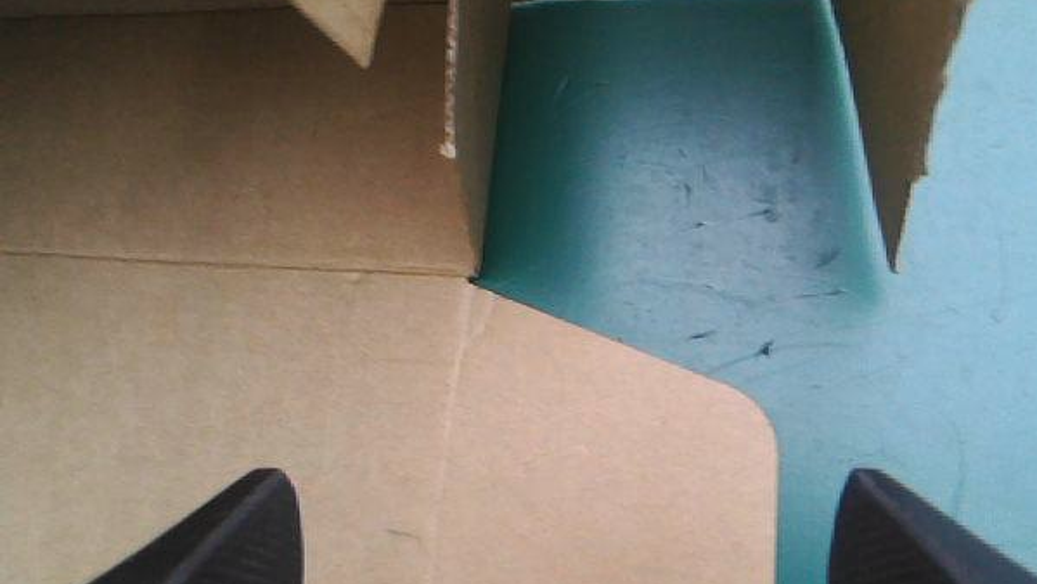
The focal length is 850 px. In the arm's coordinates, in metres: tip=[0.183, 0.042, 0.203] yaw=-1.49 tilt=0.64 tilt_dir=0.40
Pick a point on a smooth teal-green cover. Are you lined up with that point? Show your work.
Smooth teal-green cover: pixel (682, 210)
Going straight down, the gripper lands at: (657, 524)
Offset right in the picture ≈ 0.009 m
Offset up in the picture ≈ 0.095 m
Picture right, in the arm's axes = (cos(yaw), sin(yaw)) = (cos(-1.49), sin(-1.49)) = (0.081, -0.997)
Picture up, in the arm's axes = (-sin(yaw), cos(yaw)) = (0.997, 0.081)
Move = offset right × picture right + offset up × picture up = 0.009 × (0.081, -0.997) + 0.095 × (0.997, 0.081) = (0.095, -0.001) m
New position = tip + move = (0.183, 0.042) + (0.095, -0.001) = (0.278, 0.041) m
Length of the move = √(0.095² + (-0.001)²) = 0.095 m
Lined up (within 0.02 m)? 0.095 ≥ 0.02, so no
